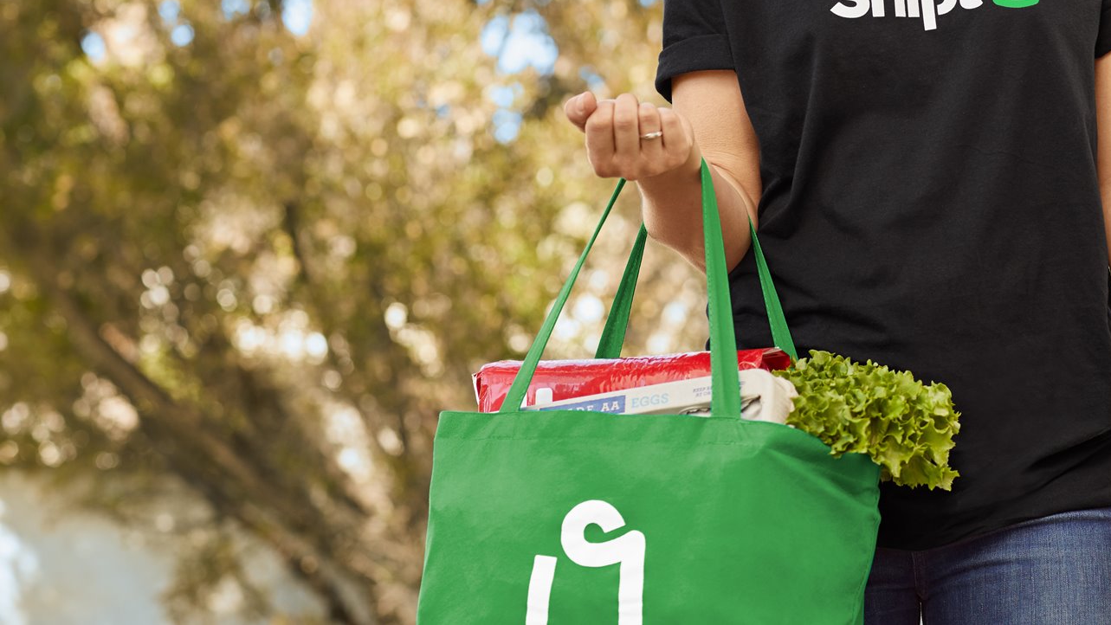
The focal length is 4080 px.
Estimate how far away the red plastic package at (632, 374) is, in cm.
324.5
